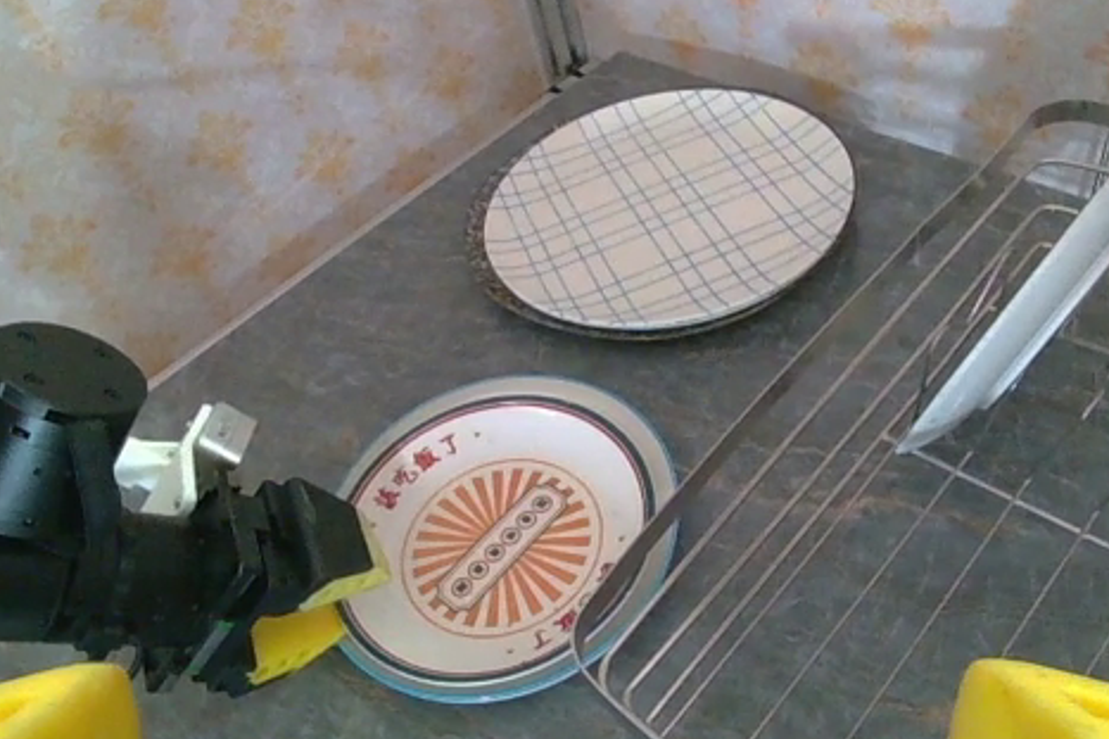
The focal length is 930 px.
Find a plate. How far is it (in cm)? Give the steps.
Location: (509, 490)
Endpoints: (399, 688), (566, 381)
Size in the image = √((566 − 399)² + (688 − 381)²) = 349 px
True size ≈ 19.8 cm
Depth = focal length × true size ÷ size in the image = 930 × 19.8 ÷ 349 = 52.8 cm
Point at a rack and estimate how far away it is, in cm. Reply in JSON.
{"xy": [1098, 526], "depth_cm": 44.1}
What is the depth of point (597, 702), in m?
0.445
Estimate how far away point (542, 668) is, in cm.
43.7
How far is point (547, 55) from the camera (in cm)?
89.2
